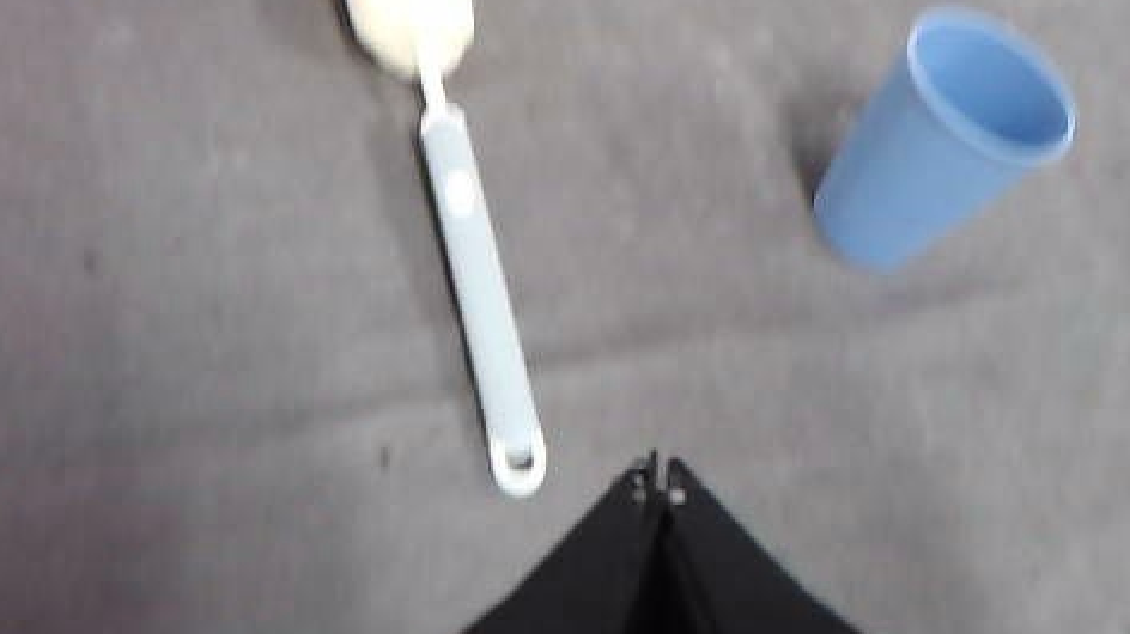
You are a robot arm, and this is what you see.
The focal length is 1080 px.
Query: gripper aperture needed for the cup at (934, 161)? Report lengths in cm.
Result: 7.0cm
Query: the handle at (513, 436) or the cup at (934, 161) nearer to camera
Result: the handle
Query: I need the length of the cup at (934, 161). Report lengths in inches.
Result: 4.8in
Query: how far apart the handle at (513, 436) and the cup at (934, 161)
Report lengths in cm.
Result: 20.9cm
